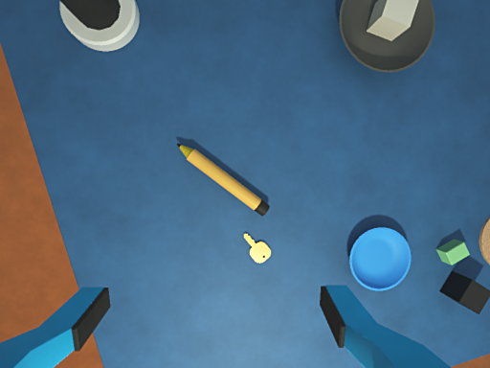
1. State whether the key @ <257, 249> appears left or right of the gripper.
From what I can see, right.
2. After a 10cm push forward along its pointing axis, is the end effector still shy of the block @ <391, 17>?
yes
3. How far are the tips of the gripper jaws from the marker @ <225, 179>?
Around 25.3cm to the marker @ <225, 179>.
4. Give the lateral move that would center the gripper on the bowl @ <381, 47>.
Roughly 20.9cm to the right for the bowl @ <381, 47>.
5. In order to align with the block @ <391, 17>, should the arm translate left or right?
My answer: right.
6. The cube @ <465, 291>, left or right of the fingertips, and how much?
Close to 31.7cm to the right.
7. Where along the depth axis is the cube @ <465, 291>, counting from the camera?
I'd estimate 38.5cm.
